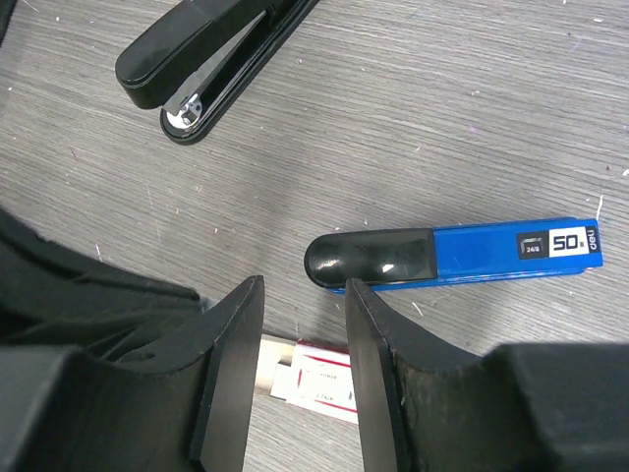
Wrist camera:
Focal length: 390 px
The blue stapler located at (461, 258) measures 2.8 cm across.
The blue stapler located at (461, 258) is at a depth of 18.5 cm.
Lengthwise, the blue stapler located at (461, 258) comes in at around 14.3 cm.
The distance separating the black stapler located at (206, 58) and the blue stapler located at (461, 258) is roughly 18.9 cm.
